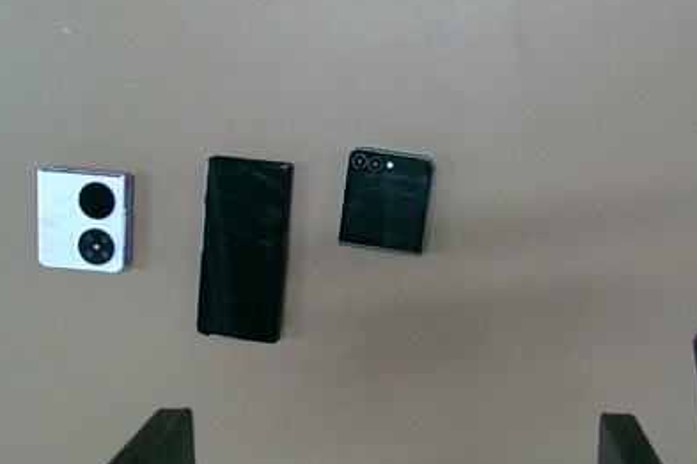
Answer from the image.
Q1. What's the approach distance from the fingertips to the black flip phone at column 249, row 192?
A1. Approx. 41.3 cm.

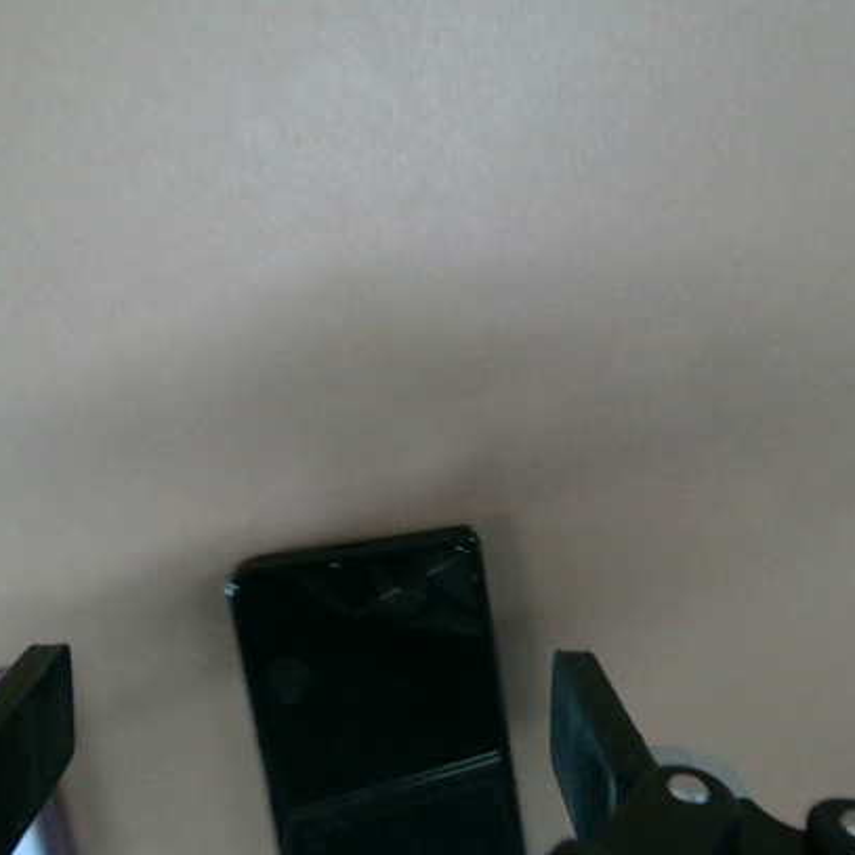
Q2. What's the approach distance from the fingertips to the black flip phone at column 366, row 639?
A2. Approx. 5.9 cm.

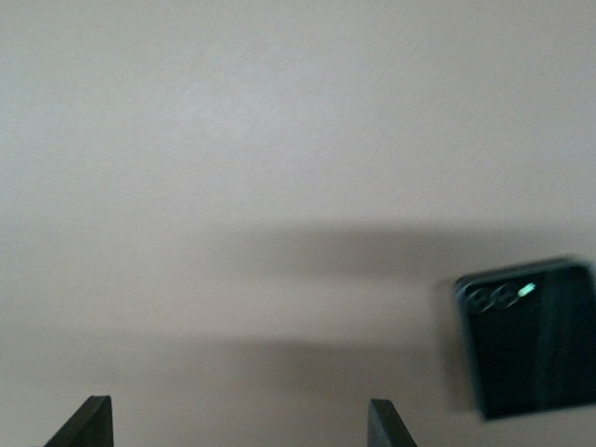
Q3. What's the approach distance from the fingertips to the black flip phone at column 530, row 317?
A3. Approx. 6.2 cm.

